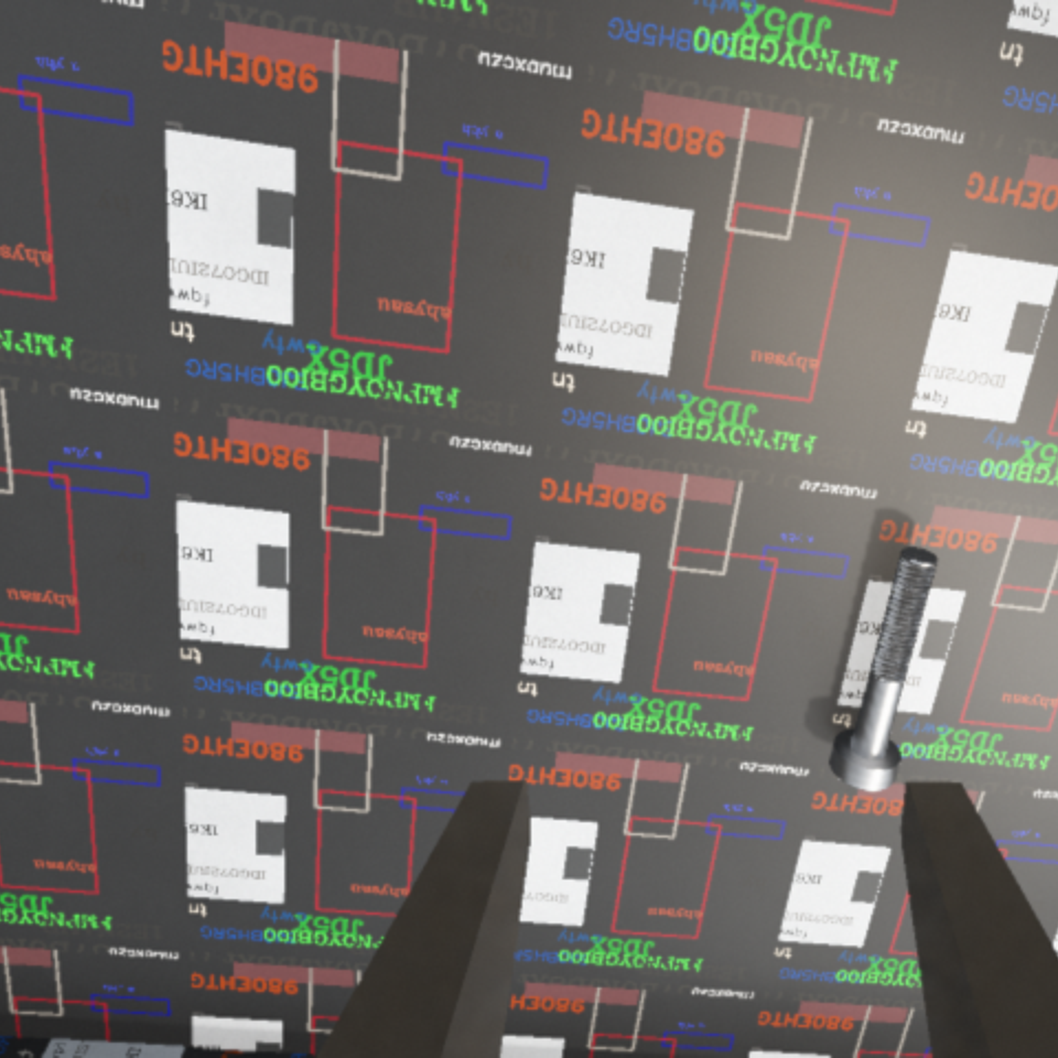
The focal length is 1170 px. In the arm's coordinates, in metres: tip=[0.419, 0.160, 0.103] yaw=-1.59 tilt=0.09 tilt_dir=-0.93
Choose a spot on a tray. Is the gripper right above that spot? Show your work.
Tray: pixel (660, 488)
Where the gripper would land: (672, 434)
Gap right in the picture ≈ -0.003 m
Gap up in the picture ≈ -0.008 m
Picture right, in the arm's axes = (cos(yaw), sin(yaw)) = (cos(-1.59), sin(-1.59)) = (-0.019, -1.000)
Picture up, in the arm's axes = (-sin(yaw), cos(yaw)) = (1.000, -0.019)
Move = gap right × picture right + gap up × picture up = -0.003 × (-0.019, -1.000) + (-0.008) × (1.000, -0.019) = (-0.008, 0.003) m
New position = tip + move = (0.419, 0.160) + (-0.008, 0.003) = (0.411, 0.163) m
Distance to move = √((-0.008)² + 0.003²) = 0.009 m
Lined up (within 0.02 m)? 0.009 < 0.02, so yes
